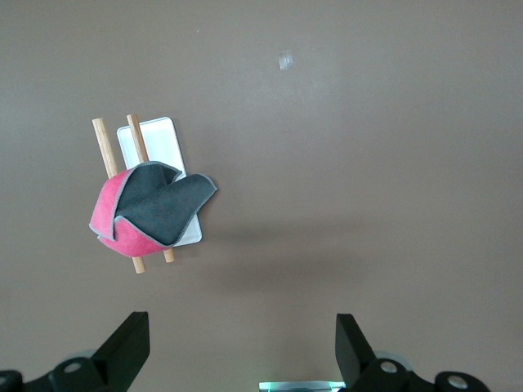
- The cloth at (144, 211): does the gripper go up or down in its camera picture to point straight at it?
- up
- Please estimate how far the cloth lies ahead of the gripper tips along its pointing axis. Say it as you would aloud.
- thirty-one centimetres
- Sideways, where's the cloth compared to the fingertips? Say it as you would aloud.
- seventeen centimetres left
